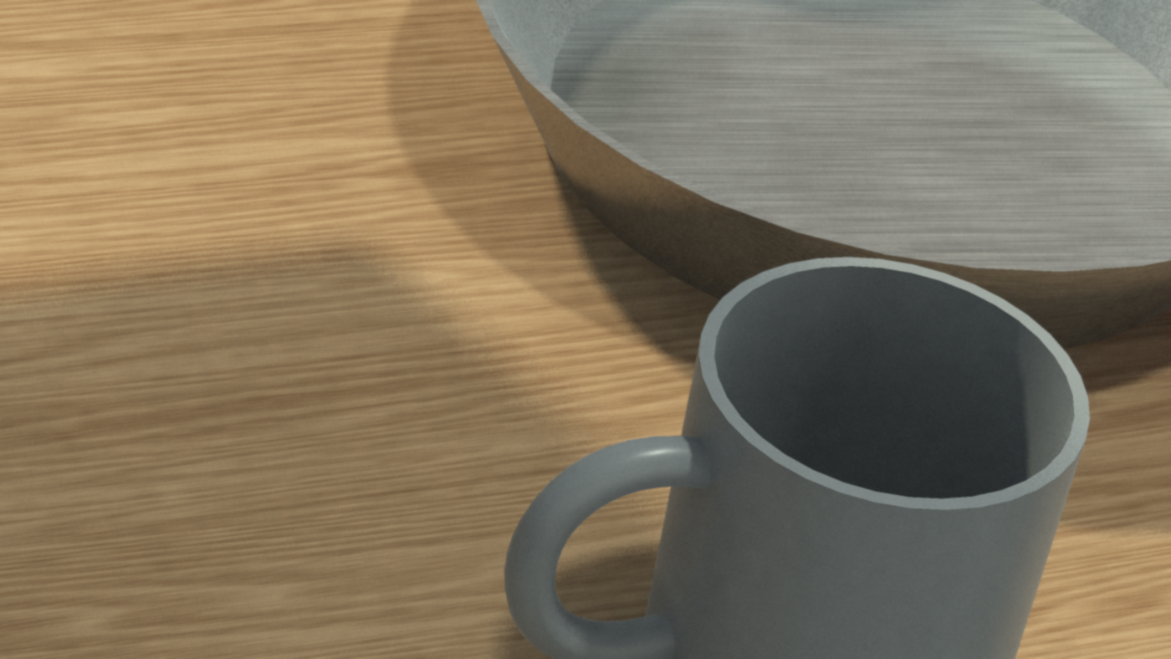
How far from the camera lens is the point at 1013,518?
0.497 m

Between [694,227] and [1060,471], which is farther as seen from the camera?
[694,227]

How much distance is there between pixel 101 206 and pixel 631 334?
13.6cm

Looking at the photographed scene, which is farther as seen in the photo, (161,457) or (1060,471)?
(161,457)

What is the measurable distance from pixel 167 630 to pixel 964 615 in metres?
0.165

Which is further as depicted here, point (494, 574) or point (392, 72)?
point (392, 72)

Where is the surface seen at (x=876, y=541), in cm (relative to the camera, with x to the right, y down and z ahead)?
(5.4, 3.9, 49.3)

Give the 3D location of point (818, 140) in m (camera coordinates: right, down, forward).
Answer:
(0.063, -0.051, 0.725)

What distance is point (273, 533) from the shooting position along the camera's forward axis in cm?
58.2

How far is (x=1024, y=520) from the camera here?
19.68 inches

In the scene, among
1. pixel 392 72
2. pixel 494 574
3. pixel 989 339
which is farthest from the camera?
pixel 392 72

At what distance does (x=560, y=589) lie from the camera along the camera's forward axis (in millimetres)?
580

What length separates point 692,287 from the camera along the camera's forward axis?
672mm

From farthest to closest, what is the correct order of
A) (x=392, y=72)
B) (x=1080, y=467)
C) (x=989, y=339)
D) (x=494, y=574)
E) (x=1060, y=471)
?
(x=392, y=72)
(x=1080, y=467)
(x=494, y=574)
(x=989, y=339)
(x=1060, y=471)

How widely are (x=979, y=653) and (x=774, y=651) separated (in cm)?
4.1

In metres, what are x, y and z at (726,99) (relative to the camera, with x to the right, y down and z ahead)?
(0.039, -0.063, 0.736)

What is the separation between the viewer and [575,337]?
650mm

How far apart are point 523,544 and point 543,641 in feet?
0.085

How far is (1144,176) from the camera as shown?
732mm

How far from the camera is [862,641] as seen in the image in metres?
0.508

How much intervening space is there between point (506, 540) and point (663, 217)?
10.1 cm

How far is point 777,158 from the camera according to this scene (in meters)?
0.716

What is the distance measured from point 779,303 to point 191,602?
0.454ft
